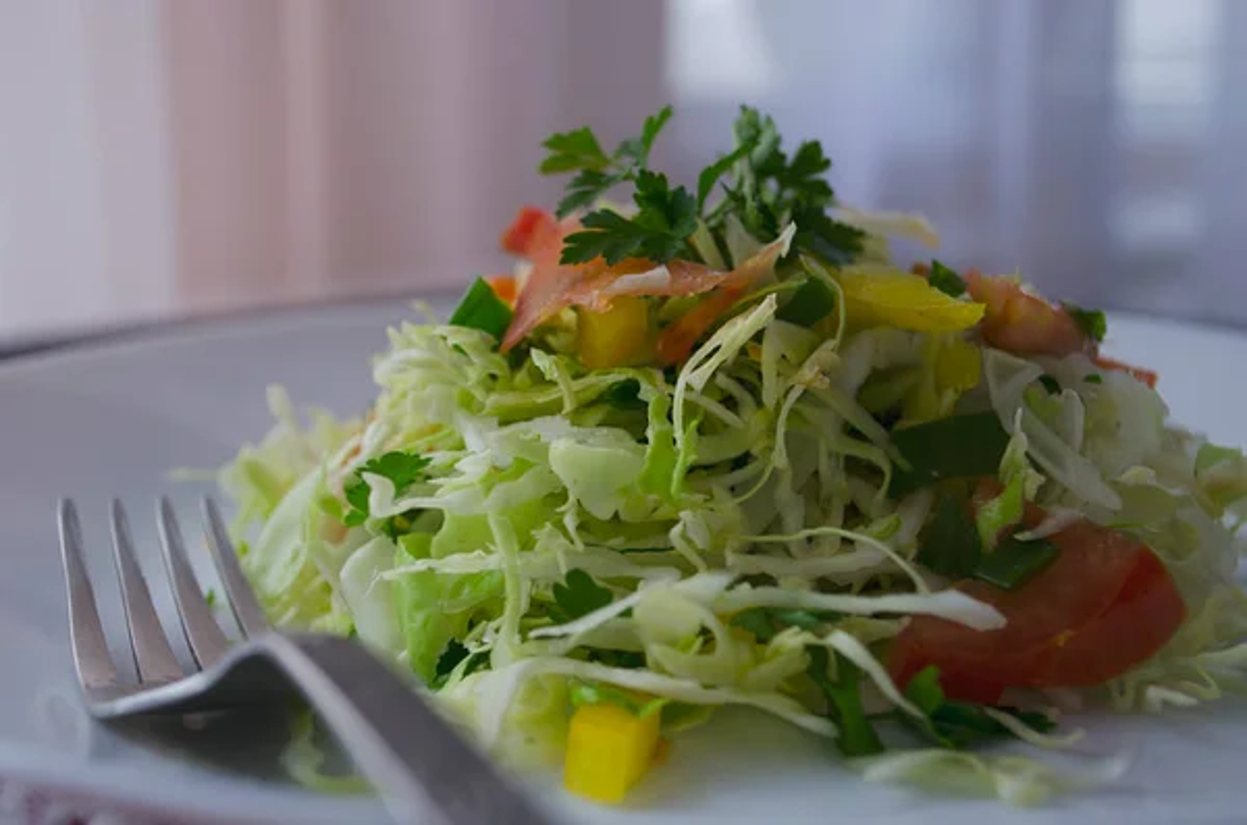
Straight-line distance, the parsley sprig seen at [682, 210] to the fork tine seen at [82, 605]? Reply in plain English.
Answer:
Best guess: 12.6 cm.
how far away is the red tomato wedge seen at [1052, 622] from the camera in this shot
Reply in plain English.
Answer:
Roughly 35.8 cm.
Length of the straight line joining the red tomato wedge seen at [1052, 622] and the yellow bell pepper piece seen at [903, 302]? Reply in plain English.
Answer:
Approximately 6.7 cm.
